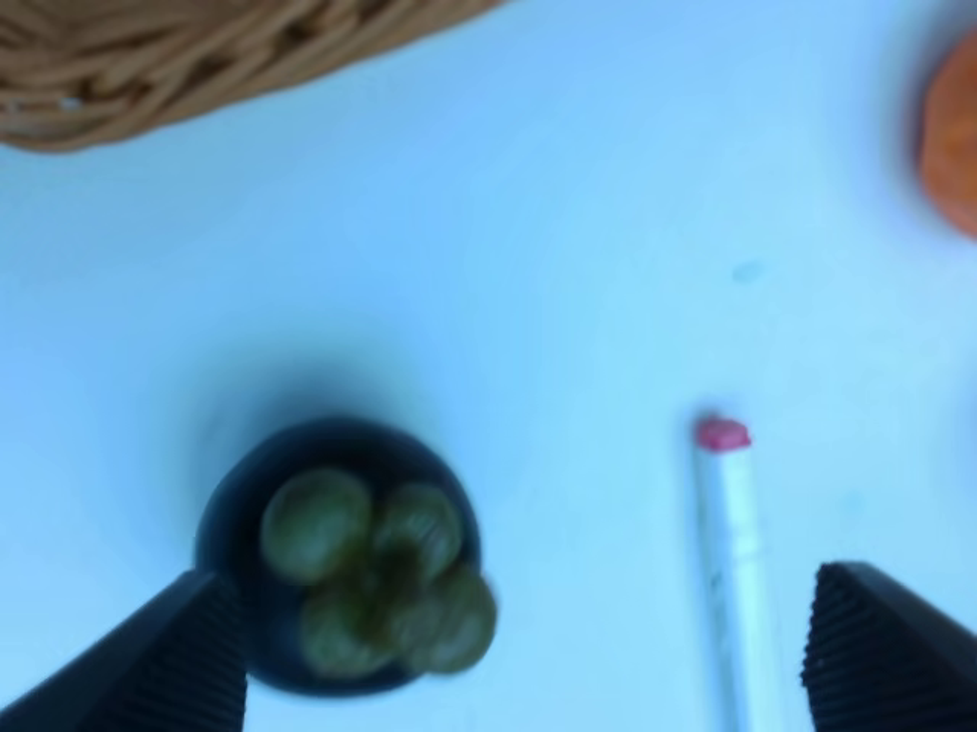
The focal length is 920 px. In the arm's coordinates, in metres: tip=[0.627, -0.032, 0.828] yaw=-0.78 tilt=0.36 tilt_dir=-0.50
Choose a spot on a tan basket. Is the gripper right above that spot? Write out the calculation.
Tan basket: at (96, 72)
Going straight down, the gripper lands at: (351, 364)
Gap right in the image ≈ -0.048 m
Gap up in the image ≈ 0.068 m
Image right, in the arm's axes = (cos(yaw), sin(yaw)) = (cos(-0.78), sin(-0.78)) = (0.711, -0.703)
Image up, in the arm's axes = (-sin(yaw), cos(yaw)) = (0.703, 0.711)
Move = gap right × image right + gap up × image up = -0.048 × (0.711, -0.703) + 0.068 × (0.703, 0.711) = (0.014, 0.082) m
Target = tip + move = (0.627, -0.032) + (0.014, 0.082) = (0.641, 0.050) m
Length of the move = √(0.014² + 0.082²) = 0.083 m
Lined up (within 0.02 m)? 0.083 ≥ 0.02, so no
